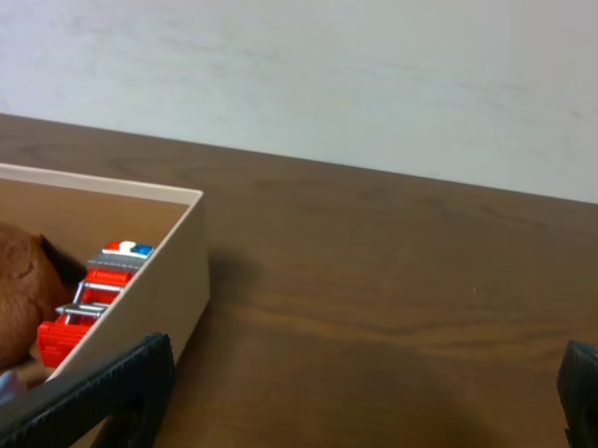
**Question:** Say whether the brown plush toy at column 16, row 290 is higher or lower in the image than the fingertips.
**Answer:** higher

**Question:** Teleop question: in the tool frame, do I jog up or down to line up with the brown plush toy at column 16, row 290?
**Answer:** down

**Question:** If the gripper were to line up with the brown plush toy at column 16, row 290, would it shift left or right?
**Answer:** left

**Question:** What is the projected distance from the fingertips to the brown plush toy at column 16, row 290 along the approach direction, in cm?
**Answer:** 12.0

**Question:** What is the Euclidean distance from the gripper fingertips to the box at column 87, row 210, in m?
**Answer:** 0.280

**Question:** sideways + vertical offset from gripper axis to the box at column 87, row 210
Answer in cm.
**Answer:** left: 19.8 / down: 4.2

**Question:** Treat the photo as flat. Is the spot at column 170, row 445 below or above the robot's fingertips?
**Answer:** below

